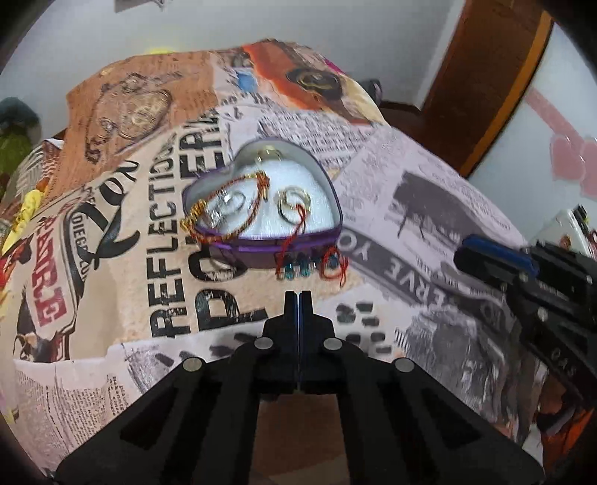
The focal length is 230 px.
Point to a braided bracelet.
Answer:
(224, 209)

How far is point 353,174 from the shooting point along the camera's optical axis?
20.4 centimetres

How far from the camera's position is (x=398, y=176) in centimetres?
21.0

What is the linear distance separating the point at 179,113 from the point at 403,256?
1.362 feet

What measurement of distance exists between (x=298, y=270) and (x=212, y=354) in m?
0.074

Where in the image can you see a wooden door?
(485,75)

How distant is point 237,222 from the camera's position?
130mm

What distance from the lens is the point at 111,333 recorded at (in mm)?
93

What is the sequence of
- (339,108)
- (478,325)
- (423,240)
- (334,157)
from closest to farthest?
1. (478,325)
2. (423,240)
3. (334,157)
4. (339,108)

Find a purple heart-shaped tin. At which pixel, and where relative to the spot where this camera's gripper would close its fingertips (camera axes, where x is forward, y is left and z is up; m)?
(239,257), offset (0.003, 0.035, 0.024)

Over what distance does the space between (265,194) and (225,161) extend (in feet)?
0.255

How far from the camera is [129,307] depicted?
104 millimetres

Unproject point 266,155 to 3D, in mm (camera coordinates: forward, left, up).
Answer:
(163, 25, 64)

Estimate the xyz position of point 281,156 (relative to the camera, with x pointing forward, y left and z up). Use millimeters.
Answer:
(165, 13, 63)

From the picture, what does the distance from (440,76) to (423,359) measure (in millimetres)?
2168

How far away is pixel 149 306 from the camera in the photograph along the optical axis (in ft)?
0.357

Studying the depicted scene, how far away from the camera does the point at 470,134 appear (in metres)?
1.266

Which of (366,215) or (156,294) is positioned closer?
(156,294)

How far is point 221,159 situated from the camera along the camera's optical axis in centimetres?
19.3

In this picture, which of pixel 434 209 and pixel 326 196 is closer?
pixel 326 196
